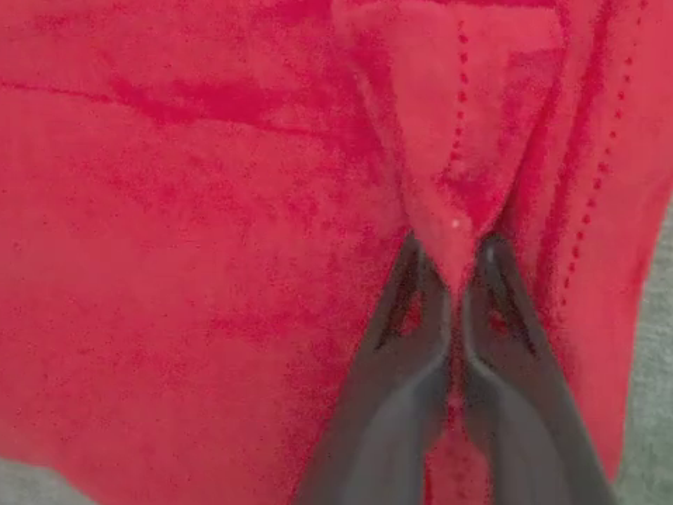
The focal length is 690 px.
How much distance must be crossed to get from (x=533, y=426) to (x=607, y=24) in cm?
5.1

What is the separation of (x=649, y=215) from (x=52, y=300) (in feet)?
0.313

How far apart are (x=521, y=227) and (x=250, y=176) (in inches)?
1.63

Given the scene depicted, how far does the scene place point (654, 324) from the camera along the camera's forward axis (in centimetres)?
9.2

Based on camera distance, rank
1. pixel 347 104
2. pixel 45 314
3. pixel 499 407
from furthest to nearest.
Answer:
pixel 45 314, pixel 347 104, pixel 499 407

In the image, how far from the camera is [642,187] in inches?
3.39

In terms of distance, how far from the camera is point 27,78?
0.117 meters

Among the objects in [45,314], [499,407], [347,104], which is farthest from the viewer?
[45,314]

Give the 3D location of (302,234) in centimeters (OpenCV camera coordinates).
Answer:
(-0.5, -0.3, 10.5)

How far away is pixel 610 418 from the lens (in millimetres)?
94

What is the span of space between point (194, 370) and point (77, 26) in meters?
0.057

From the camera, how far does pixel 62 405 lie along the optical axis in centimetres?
12.7

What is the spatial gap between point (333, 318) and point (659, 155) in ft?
0.172

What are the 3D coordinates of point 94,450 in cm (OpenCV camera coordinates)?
(-4.0, 3.3, 12.7)

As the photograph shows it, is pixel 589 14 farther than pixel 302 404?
No

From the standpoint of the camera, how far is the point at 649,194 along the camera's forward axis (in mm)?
86

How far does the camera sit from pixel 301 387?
111 millimetres

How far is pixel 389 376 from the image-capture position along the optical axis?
78mm

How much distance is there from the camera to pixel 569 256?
0.089 meters

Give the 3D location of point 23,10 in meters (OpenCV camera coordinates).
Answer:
(-0.049, -0.038, 0.113)

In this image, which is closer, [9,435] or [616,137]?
[616,137]

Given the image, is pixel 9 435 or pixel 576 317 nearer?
pixel 576 317
